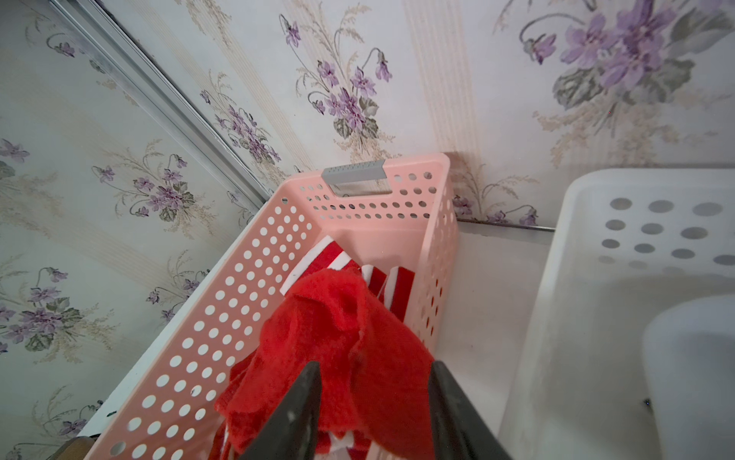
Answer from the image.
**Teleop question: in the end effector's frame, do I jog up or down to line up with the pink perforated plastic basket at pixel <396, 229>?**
Down.

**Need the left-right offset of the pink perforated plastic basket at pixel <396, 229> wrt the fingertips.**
29 millimeters right.

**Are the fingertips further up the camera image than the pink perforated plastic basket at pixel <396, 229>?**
Nope.

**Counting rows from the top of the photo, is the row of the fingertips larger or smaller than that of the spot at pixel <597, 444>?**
Smaller.

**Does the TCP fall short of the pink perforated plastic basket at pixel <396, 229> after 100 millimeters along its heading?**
Yep.

